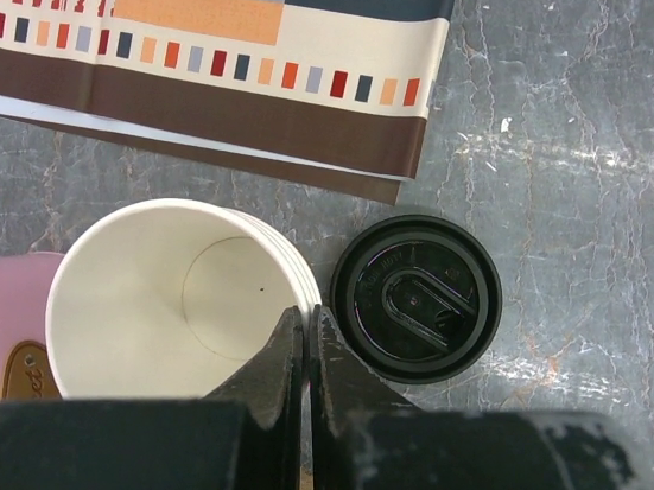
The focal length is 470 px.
Work out how far the takeout coffee located at (x=416, y=298) is from the camera's viewpoint.
242 mm.
Work out how far the spot at (x=38, y=385) is from the camera's viewpoint.
201 mm.
Work out how far the spot at (x=89, y=326) is from the camera's viewpoint.
158 mm.
Work out how far the spot at (x=366, y=119) is from the camera's viewpoint.
260 mm.
Work out how far the spot at (x=210, y=345) is from the camera's viewpoint.
196 mm.
Work out how far the spot at (x=412, y=67) is from the camera's viewpoint.
251 mm.
